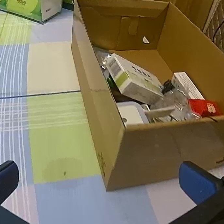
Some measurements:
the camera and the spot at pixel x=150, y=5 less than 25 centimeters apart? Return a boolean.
False
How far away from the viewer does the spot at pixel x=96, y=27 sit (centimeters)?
Approximately 49.7 centimeters
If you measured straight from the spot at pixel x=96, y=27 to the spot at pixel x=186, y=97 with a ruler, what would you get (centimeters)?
Approximately 24.6 centimeters
